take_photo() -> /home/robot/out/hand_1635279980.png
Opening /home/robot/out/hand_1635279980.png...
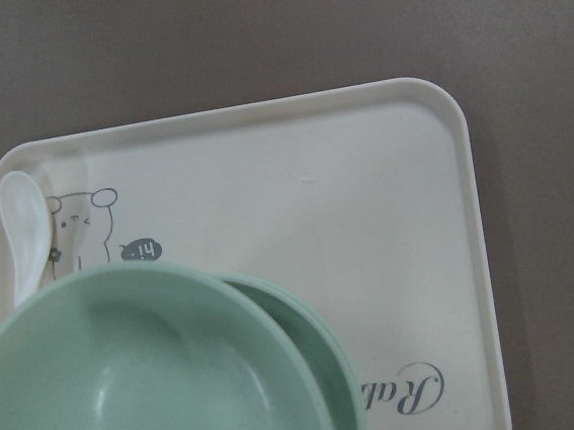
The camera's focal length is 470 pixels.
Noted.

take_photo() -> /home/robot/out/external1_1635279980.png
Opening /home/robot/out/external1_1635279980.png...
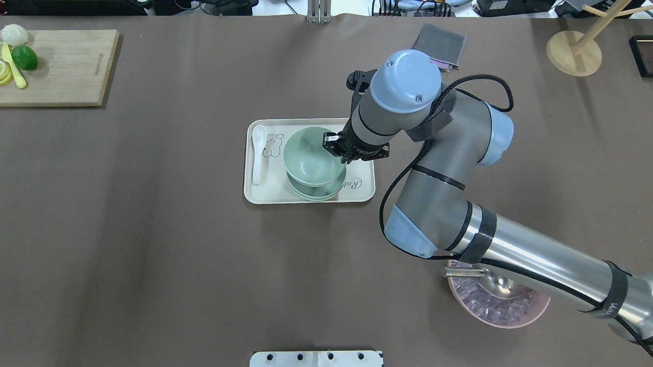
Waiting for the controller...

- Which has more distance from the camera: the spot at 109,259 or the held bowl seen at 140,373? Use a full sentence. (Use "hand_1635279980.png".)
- Ranking the held bowl seen at 140,373 and the spot at 109,259 by depth, the farther comes out as the spot at 109,259.
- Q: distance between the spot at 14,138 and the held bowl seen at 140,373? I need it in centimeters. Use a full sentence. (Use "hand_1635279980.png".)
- The spot at 14,138 and the held bowl seen at 140,373 are 21.5 cm apart.
